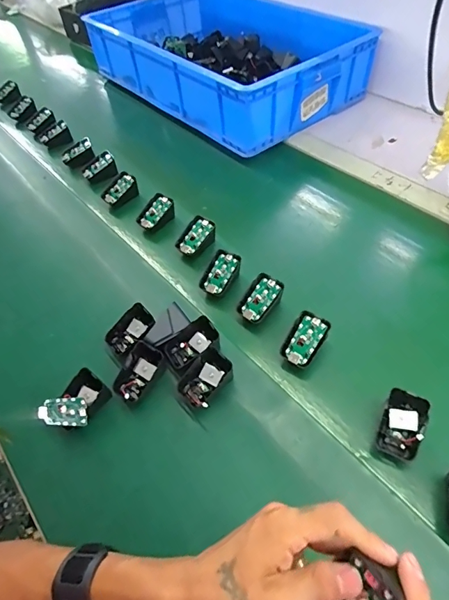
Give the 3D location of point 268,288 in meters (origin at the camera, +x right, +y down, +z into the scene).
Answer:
(0.062, -0.016, 0.570)

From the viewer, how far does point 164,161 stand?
1.224 metres

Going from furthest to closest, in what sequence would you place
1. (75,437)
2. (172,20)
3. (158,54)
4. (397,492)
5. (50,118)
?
(172,20)
(50,118)
(158,54)
(75,437)
(397,492)

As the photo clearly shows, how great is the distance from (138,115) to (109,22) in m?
0.251

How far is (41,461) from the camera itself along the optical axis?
47.7 cm

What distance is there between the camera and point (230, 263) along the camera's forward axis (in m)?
0.604

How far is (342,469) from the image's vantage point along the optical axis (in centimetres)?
43.8

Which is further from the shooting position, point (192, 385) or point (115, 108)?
point (115, 108)

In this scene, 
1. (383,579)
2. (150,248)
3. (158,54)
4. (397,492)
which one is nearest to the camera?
(383,579)

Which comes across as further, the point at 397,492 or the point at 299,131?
the point at 299,131

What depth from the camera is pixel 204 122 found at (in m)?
0.845

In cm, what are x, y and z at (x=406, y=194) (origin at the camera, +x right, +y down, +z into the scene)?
(32.2, -18.8, 71.0)

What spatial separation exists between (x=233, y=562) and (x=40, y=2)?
1974 millimetres

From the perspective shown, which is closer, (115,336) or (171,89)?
(115,336)

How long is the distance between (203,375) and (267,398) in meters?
0.083

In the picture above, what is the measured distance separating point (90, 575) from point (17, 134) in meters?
1.012

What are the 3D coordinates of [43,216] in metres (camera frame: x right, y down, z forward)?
(-0.355, -0.165, 0.786)

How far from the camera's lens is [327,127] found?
0.858 m

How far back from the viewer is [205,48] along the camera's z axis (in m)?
1.084

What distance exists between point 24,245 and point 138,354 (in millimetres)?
387

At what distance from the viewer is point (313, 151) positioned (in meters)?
0.816

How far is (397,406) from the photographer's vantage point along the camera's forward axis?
1.509ft

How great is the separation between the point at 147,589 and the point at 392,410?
0.305 m
